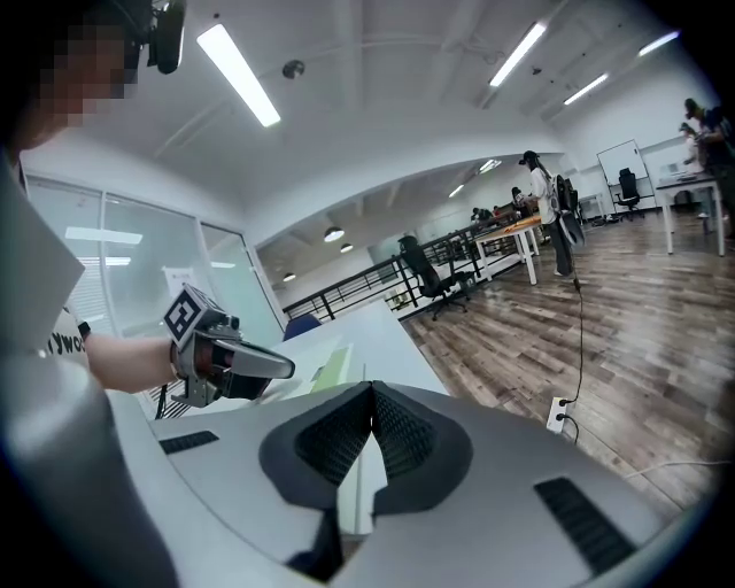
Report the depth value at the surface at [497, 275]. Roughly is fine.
about 248 centimeters
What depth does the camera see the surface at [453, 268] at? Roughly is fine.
about 194 centimeters
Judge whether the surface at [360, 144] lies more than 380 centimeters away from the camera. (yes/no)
no
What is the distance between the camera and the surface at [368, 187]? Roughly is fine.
about 234 centimeters
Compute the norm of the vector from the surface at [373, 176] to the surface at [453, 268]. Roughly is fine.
about 180 centimeters
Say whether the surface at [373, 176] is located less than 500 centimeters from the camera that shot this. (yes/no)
yes
